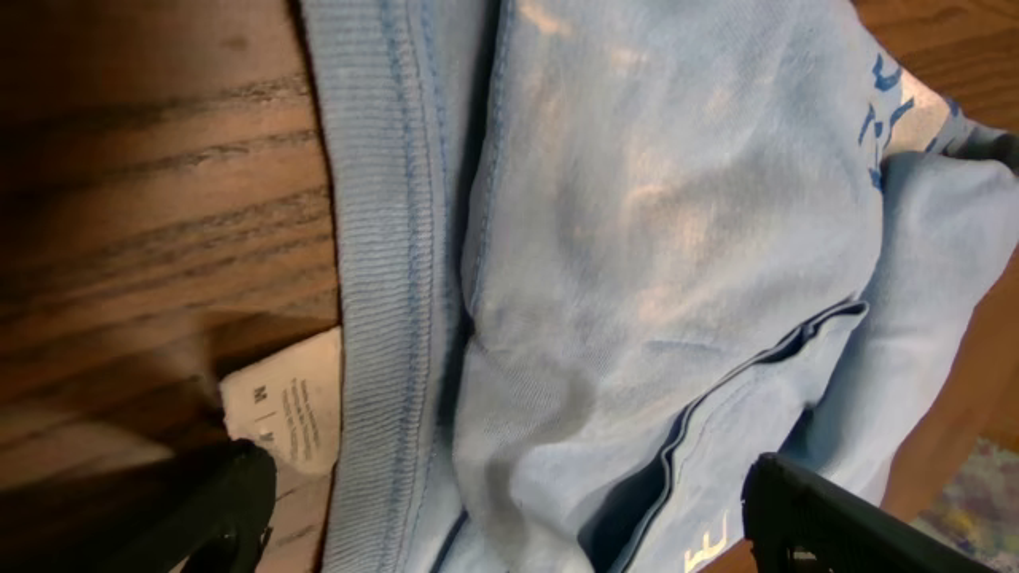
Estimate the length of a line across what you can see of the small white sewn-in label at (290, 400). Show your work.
True size ~ 2.1 cm
Edge pixels: (223, 400), (339, 400)
Apparent size = 339 - 223 = 116 px
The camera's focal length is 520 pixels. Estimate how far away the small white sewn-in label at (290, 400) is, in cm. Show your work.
Depth = focal length * true size / apparent size = 520 * 2.1 / 116 = 9.4 cm
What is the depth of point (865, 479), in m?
0.241
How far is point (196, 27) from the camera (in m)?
0.070
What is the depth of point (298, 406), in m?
0.098
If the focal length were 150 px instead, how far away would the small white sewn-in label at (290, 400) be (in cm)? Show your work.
Depth = focal length * true size / apparent size = 150 * 2.1 / 116 = 2.7 cm
